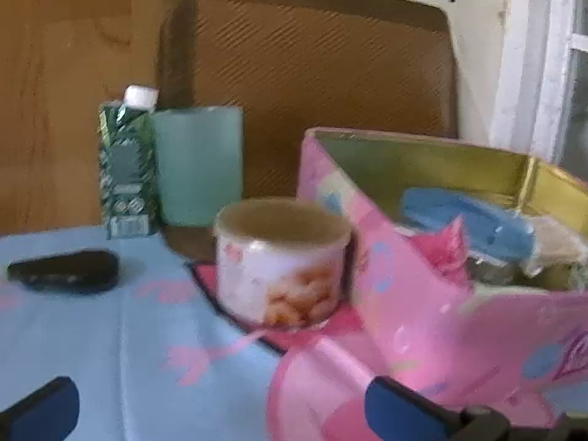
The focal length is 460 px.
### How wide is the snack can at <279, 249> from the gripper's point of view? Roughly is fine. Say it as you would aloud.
seventy-nine millimetres

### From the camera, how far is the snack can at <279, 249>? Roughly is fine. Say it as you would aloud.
two hundred sixty-four millimetres

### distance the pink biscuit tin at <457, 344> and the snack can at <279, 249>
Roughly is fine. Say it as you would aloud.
one hundred fourteen millimetres

